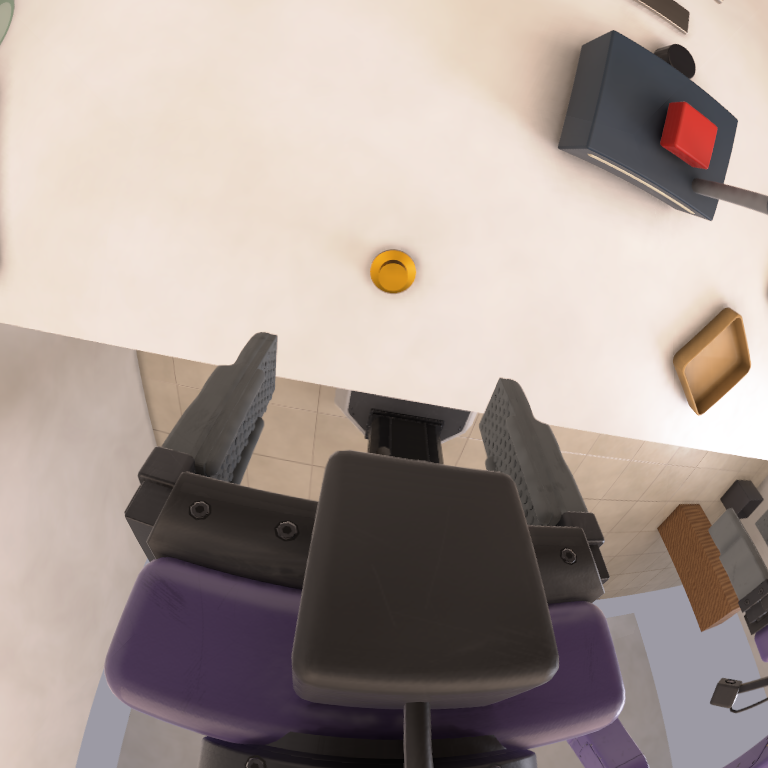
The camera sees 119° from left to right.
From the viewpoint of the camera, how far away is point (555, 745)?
1937 mm

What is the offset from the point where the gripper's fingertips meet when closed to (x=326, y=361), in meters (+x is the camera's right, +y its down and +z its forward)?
(-0.053, -0.020, 0.173)

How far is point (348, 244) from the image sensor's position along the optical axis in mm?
272

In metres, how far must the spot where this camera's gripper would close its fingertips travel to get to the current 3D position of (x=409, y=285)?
0.150

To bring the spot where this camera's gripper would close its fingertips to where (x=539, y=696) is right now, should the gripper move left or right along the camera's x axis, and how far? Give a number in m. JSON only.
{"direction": "right", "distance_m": 0.025}

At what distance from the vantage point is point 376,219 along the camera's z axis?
0.261 meters

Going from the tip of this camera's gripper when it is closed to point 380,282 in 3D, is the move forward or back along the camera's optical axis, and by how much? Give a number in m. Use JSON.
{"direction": "forward", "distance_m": 0.113}

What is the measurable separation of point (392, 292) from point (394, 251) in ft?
0.111

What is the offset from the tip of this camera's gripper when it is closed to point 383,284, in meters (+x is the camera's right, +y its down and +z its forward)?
(-0.001, -0.075, 0.114)

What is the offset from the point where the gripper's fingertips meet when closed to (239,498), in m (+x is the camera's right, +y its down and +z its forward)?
(-0.029, 0.023, -0.091)

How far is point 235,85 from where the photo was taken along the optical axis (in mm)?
198

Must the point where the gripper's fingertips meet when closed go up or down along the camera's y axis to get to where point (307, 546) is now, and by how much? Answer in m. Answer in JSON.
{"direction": "down", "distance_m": 0.030}

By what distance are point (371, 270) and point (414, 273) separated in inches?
1.33

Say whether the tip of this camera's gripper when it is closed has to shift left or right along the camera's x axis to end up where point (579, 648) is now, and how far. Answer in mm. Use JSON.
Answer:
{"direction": "right", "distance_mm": 36}

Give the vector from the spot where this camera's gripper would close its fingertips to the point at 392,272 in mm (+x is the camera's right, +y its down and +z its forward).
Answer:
(6, -83, 109)

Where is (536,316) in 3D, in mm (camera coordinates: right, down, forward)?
(133, -59, 299)

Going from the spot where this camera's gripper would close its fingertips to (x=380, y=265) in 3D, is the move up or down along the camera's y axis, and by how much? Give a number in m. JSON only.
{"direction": "up", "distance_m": 0.091}

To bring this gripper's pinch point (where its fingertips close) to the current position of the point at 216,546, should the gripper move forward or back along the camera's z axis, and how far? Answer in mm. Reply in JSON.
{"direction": "back", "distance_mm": 101}

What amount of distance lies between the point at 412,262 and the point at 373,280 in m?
0.034

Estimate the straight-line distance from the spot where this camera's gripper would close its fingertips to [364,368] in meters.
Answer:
0.177
